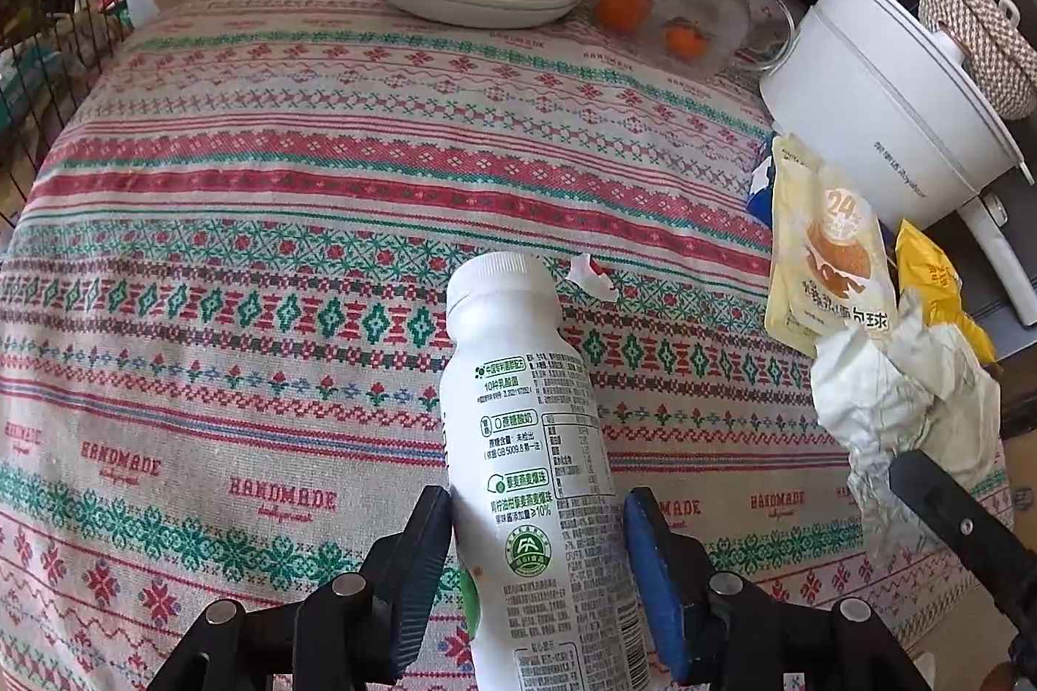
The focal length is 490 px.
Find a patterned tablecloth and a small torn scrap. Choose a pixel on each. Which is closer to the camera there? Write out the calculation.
Patterned tablecloth: at (260, 329), depth ≈ 17.0 cm
Small torn scrap: at (591, 276), depth ≈ 22.6 cm
Comparison: 17.0 < 22.6
Closer to the camera: patterned tablecloth
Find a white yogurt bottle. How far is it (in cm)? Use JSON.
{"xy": [540, 519], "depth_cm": 10.2}
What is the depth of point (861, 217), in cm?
26.7
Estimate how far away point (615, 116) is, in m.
0.284
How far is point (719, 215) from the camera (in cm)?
27.9
